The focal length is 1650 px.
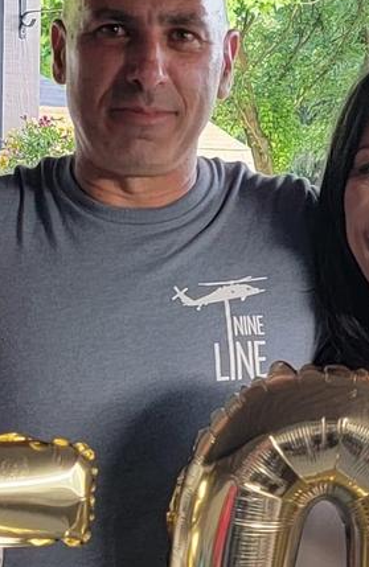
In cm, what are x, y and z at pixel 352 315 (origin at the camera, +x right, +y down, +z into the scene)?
(20, 4, 197)

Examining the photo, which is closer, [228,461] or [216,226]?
[228,461]

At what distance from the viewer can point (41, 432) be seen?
186 cm

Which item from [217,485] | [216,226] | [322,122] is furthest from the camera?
[322,122]

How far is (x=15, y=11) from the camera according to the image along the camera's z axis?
6.10 m

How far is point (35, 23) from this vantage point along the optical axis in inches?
243

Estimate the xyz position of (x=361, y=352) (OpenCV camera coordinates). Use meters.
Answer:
(0.21, 0.08, 1.97)

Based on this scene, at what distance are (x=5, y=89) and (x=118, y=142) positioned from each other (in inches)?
171

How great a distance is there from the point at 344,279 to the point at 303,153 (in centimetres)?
1167

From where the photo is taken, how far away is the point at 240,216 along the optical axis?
2.03 m

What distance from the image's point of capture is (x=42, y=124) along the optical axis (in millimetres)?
6426

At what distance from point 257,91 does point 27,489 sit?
12.3 meters

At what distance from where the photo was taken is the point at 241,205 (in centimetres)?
205

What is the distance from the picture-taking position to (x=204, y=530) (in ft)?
5.45

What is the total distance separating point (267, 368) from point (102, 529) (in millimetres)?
269

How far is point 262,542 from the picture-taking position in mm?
1677

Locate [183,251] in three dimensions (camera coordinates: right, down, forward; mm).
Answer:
(-2, -37, 1952)

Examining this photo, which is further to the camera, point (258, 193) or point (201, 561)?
point (258, 193)

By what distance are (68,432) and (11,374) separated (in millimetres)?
94

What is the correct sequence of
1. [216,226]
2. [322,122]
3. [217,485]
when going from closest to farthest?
[217,485] < [216,226] < [322,122]

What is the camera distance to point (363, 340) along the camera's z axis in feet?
6.46

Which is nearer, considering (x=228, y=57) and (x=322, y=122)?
(x=228, y=57)

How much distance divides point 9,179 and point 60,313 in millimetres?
265
